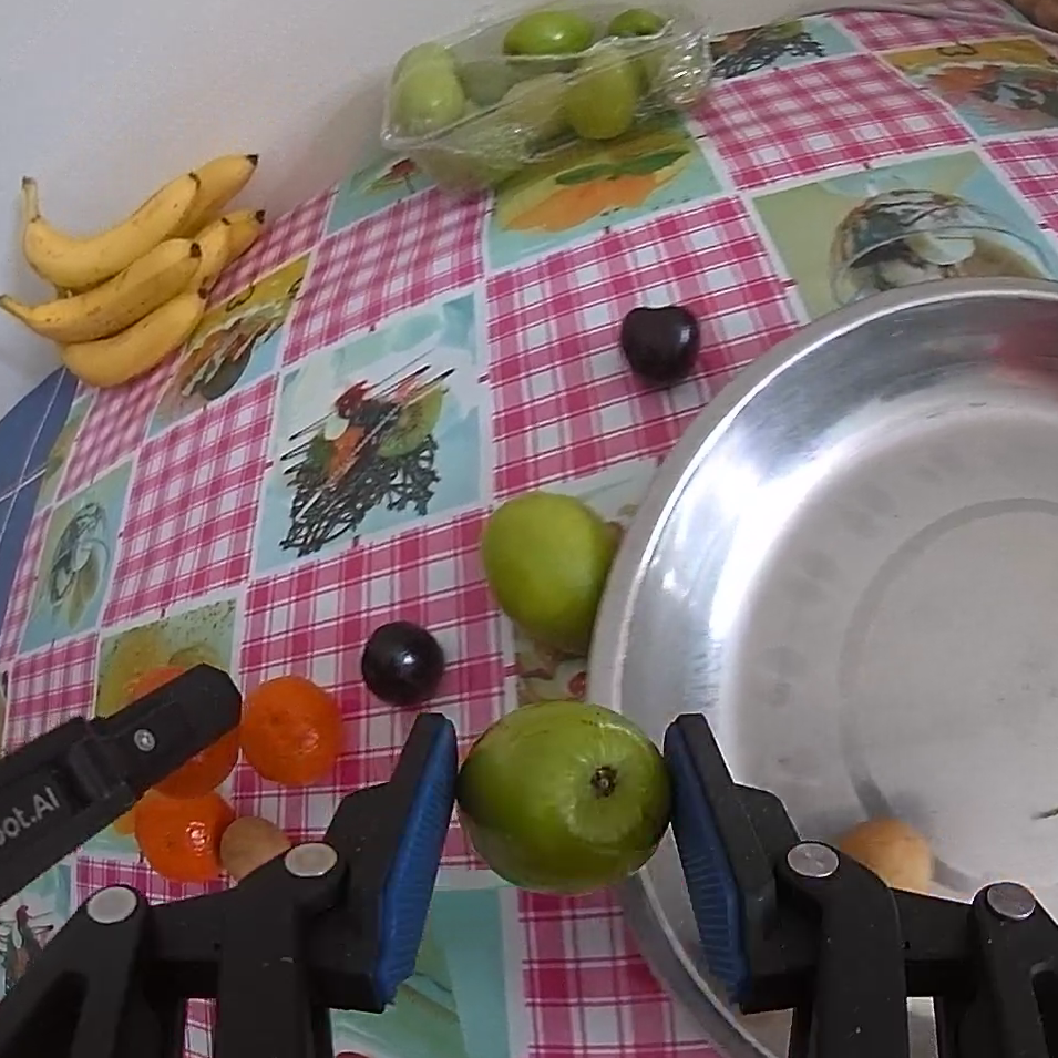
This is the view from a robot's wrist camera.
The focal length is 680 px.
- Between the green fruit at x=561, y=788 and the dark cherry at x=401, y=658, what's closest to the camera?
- The closer one is the green fruit.
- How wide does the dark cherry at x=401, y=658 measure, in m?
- I'd say 0.026 m.
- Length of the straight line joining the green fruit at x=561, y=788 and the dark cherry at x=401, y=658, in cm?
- Close to 11.7 cm.
